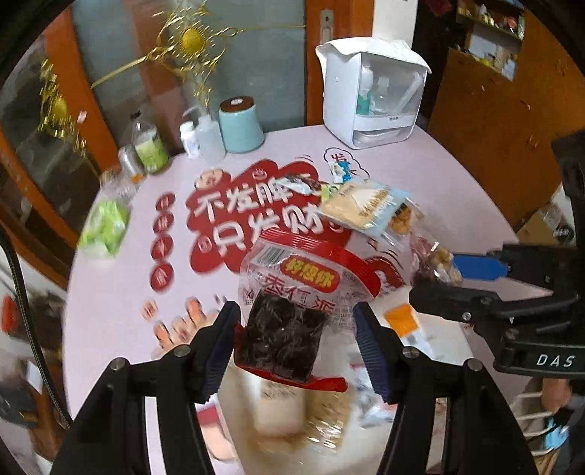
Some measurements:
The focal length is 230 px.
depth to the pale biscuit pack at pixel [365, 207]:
38.5 cm
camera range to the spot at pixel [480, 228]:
42.3 cm
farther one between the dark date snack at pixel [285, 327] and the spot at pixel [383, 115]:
the spot at pixel [383, 115]
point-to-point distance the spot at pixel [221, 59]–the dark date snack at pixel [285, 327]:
63.4 cm
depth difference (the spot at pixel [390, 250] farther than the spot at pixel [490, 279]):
28.1 cm
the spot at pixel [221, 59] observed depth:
44.8 cm
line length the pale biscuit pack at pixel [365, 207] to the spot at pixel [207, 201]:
32.5 cm
